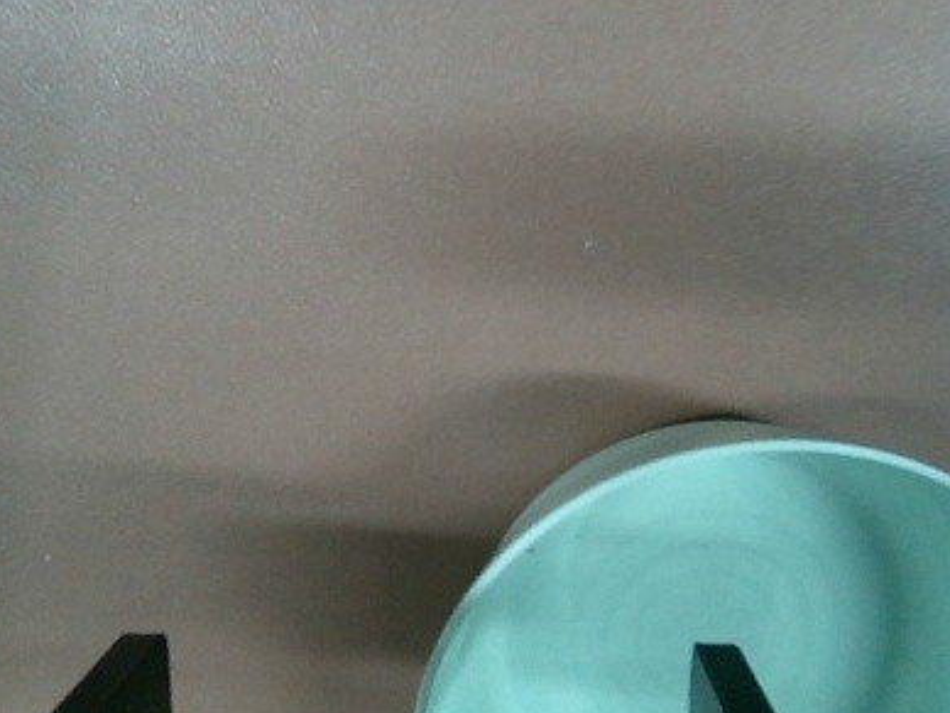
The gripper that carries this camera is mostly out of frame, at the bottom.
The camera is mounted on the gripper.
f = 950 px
[request] how much sideways and how much vertical for the gripper to target the pale mint-green bowl seen at x=848, y=599
Use cm.
[reply] right by 8.6, up by 0.5
[request] How much more must the gripper move forward for its fingers to be level with the pale mint-green bowl seen at x=848, y=599 in cm? Just the number.
[reply] 3.6
